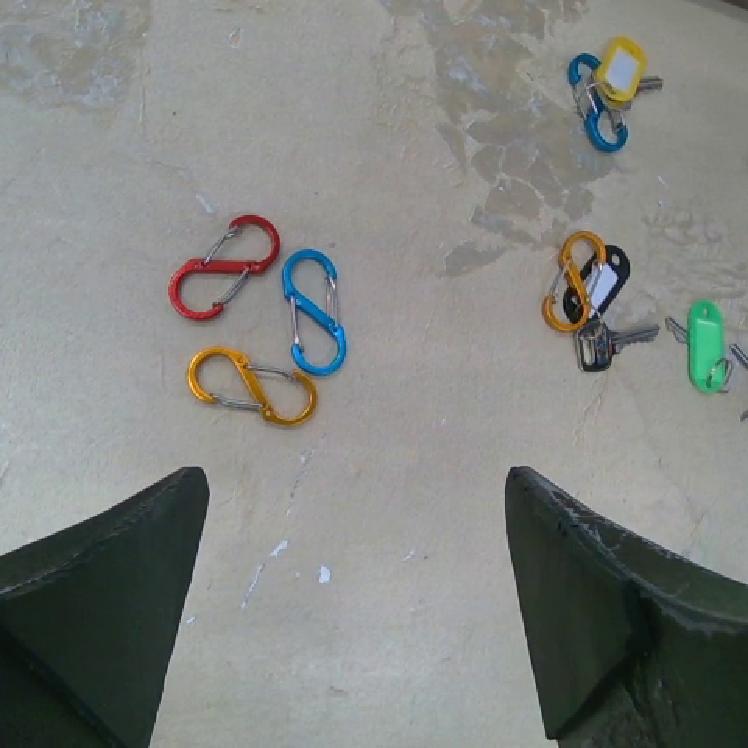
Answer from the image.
Query: Is the pointing axis of your fingers within 1 inch of the orange carabiner at 240,359? (Y/N)
Result: N.
Query: For alignment with the blue carabiner at 326,318, is a left correction of the hand required? (Y/N)
Result: Y.
Query: What direction, left or right, puts the gripper in line with the blue clip at 589,61?
Result: Right.
Query: How should I move, left or right, to get my gripper in line with the green-tagged key?
Result: Right.
